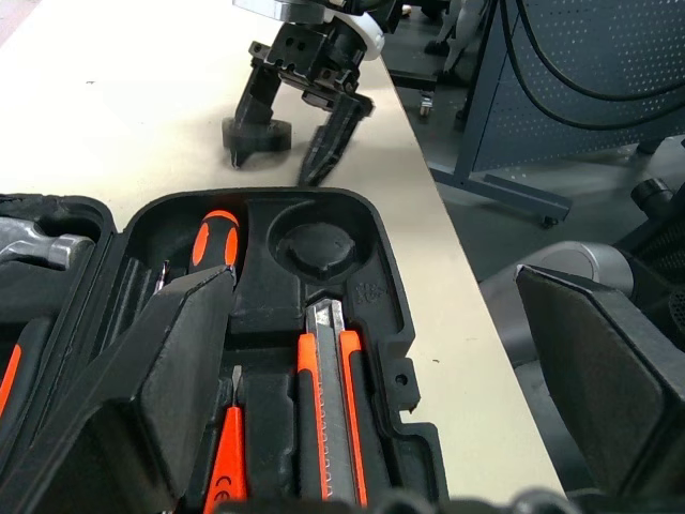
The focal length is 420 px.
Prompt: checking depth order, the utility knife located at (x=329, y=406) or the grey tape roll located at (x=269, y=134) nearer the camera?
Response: The utility knife

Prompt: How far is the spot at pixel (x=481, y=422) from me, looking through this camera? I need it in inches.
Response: About 7.4in

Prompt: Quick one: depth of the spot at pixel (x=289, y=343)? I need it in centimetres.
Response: About 20.4cm

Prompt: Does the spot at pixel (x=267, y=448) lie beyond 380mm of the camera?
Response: No

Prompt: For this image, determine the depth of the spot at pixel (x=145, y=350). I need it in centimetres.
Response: About 6.5cm

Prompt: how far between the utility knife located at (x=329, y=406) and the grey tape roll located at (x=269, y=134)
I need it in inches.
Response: About 7.8in

